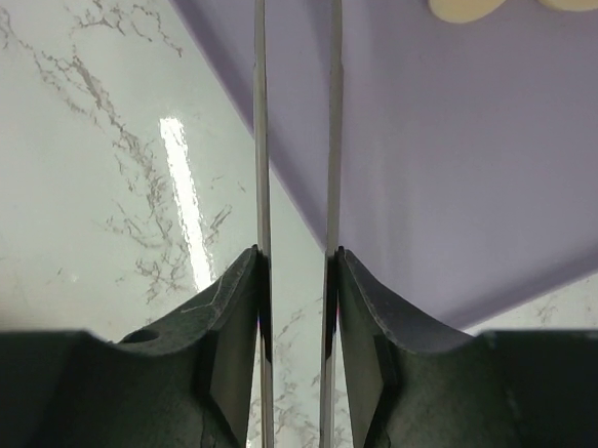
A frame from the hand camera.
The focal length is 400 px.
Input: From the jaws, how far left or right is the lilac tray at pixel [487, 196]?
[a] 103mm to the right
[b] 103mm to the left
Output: a
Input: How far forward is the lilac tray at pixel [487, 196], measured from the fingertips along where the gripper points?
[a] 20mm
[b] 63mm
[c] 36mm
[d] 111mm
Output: b
